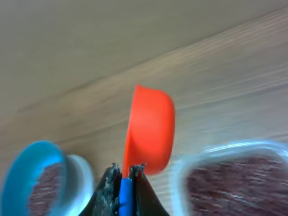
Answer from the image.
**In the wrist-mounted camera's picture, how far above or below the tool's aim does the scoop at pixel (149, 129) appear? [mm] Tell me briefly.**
About 12 mm up.

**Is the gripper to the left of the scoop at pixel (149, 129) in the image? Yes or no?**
yes

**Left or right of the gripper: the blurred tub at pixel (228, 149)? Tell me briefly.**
I'm going with right.

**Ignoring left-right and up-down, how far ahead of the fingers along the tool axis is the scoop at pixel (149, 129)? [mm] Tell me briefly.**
Approximately 26 mm.

